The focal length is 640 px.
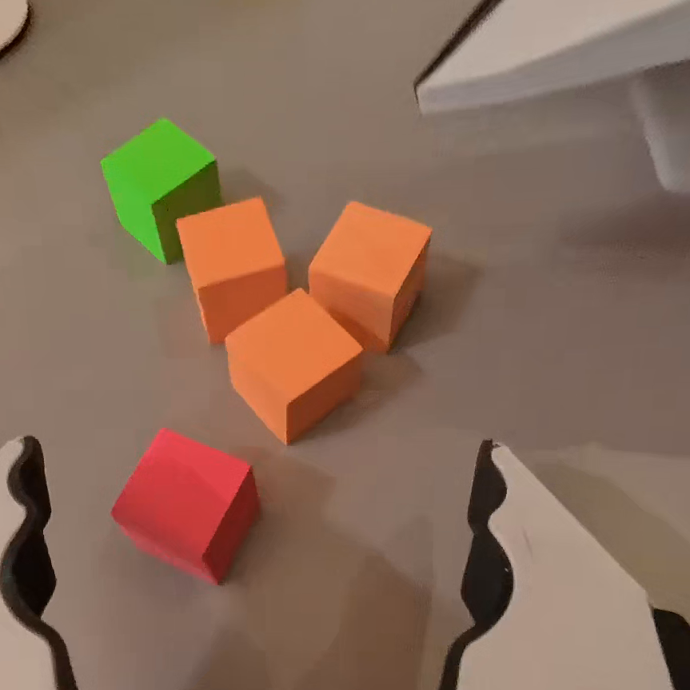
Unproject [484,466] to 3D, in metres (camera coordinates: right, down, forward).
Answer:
(0.026, 0.026, 0.125)

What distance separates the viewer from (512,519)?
10.6 centimetres

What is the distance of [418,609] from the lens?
0.500 feet

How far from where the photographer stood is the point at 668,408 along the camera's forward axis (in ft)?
0.622

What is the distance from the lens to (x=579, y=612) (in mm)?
85

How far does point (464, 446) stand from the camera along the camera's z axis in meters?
0.180

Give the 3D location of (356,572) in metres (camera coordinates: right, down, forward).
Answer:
(0.003, 0.060, 0.157)

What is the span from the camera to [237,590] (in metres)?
0.153

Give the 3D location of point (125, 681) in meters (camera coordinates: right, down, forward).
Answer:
(-0.054, 0.083, 0.138)

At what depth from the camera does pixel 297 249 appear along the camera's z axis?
0.723 ft

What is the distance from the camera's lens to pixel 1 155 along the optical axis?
243 millimetres

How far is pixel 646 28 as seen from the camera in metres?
0.140
